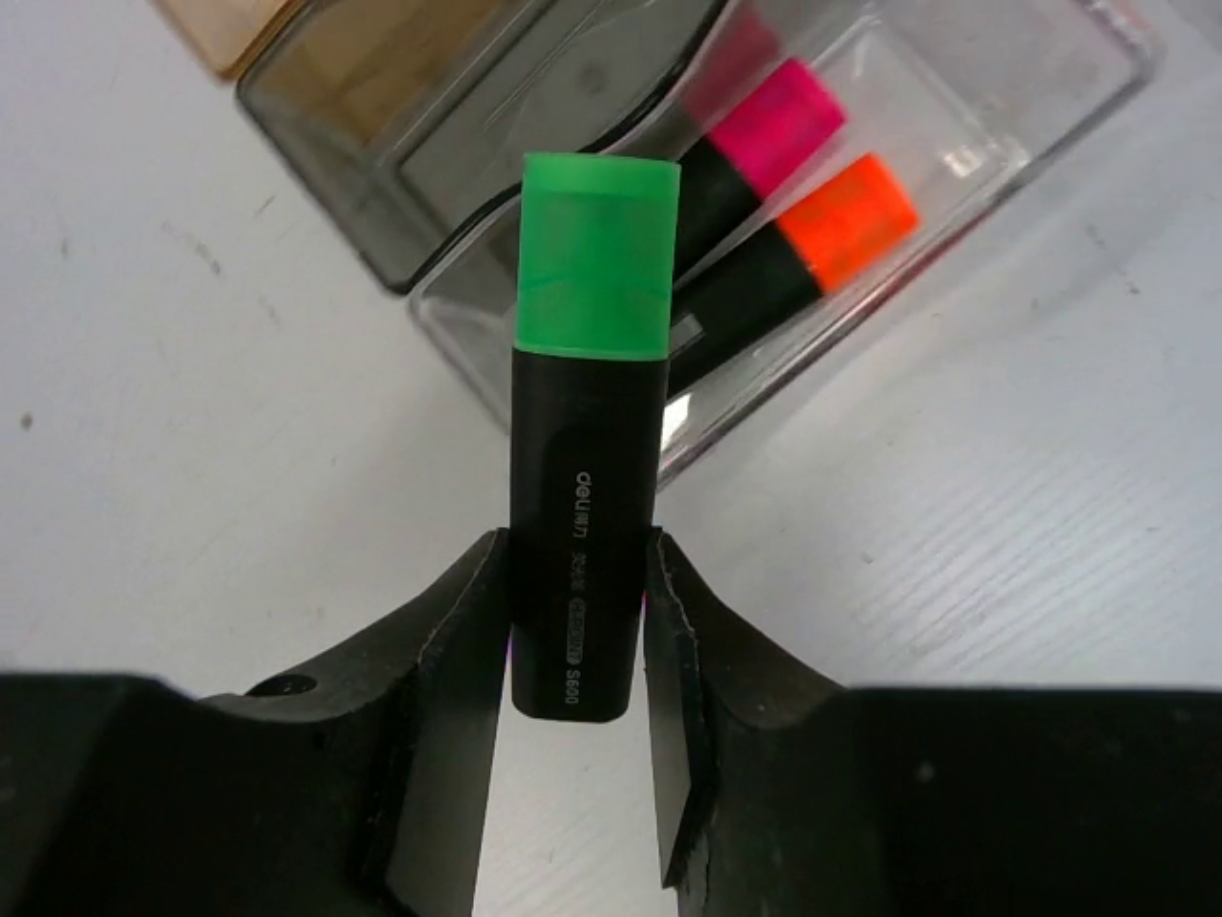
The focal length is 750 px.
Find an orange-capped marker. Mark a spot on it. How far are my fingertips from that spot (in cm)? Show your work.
Where the fingertips would meet: at (579, 553), depth ≈ 14.9 cm
Orange-capped marker: at (854, 218), depth ≈ 20.6 cm
Ahead = object depth - fingertip depth = 20.6 - 14.9 = 5.7 cm
Right of the fingertips ≈ 7.3 cm
Down from the fingertips ≈ -8.6 cm
Straight-line distance = √(ahead² + right² + down²) = √(5.7² + 7.3² + (-8.6)²) = 12.6 cm
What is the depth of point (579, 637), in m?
0.143
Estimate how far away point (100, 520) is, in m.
0.303
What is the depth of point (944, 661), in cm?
22.6
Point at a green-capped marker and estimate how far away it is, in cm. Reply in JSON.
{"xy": [600, 214], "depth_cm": 12.2}
